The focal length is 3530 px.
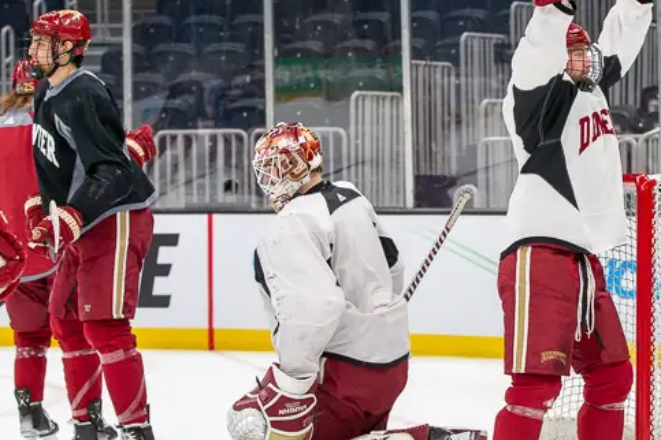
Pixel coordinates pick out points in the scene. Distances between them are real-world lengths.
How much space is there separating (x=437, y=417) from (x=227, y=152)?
6.87 metres

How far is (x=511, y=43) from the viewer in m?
19.7

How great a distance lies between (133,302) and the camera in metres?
11.1

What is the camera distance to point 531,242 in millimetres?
8973

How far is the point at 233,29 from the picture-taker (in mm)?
21141

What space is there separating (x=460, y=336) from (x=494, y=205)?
31.5 inches

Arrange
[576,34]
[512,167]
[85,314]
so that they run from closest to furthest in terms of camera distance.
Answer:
[576,34], [85,314], [512,167]

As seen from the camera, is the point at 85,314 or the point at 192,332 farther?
the point at 192,332

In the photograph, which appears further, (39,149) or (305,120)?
(305,120)

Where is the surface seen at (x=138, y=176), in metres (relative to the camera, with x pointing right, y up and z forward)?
(-0.60, 0.14, 11.14)

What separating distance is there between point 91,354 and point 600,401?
2587 millimetres

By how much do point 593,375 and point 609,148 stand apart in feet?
1.99

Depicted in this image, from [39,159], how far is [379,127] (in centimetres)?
908

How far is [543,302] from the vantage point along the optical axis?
8860 mm

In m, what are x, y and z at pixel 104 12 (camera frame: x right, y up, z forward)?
(-1.36, 1.25, 21.39)

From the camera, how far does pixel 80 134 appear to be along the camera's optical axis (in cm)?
1077

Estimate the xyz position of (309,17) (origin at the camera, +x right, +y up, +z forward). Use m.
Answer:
(-0.12, 1.20, 20.80)

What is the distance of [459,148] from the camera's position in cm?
1971

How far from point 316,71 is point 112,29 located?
142 cm

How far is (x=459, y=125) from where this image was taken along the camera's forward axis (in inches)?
779

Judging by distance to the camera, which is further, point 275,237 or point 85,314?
point 85,314

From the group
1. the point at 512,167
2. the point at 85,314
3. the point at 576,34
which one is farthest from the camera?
the point at 512,167

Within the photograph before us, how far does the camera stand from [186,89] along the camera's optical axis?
21.0m
